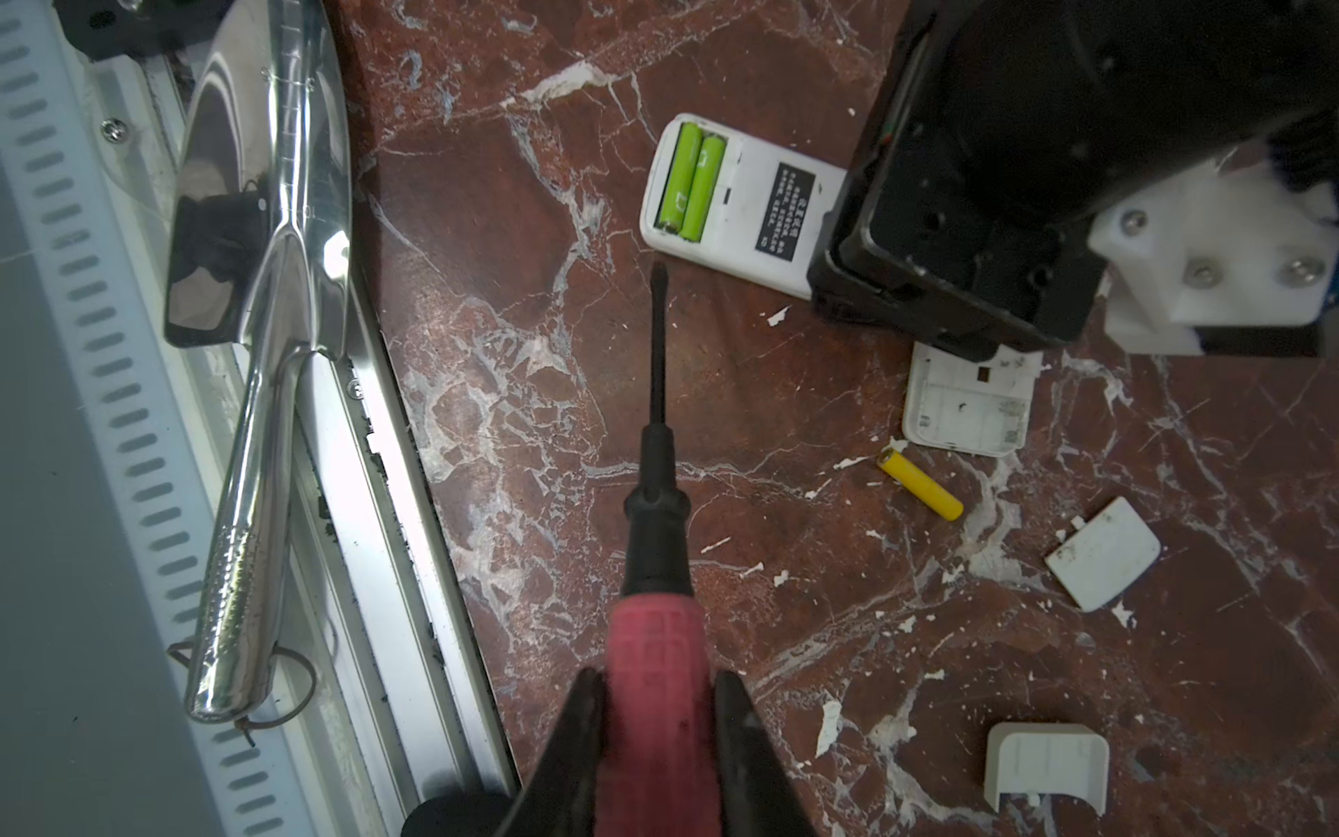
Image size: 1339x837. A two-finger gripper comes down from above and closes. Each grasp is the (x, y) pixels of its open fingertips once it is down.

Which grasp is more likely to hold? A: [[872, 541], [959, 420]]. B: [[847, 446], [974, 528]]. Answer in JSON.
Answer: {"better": "B", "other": "blocked"}

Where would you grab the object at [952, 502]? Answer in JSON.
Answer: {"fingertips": [[874, 442], [953, 524]]}

